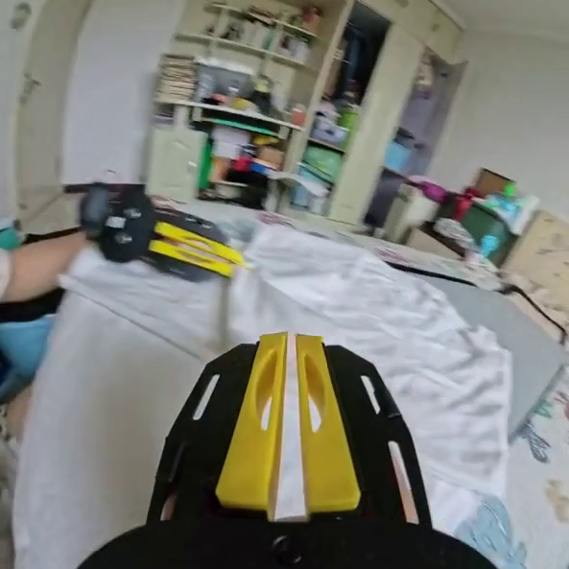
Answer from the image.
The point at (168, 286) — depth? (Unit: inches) Its depth is about 17.5 in.
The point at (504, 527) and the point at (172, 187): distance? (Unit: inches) 133.0 in
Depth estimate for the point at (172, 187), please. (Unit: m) Depth: 2.842 m.
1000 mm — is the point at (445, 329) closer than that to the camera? Yes
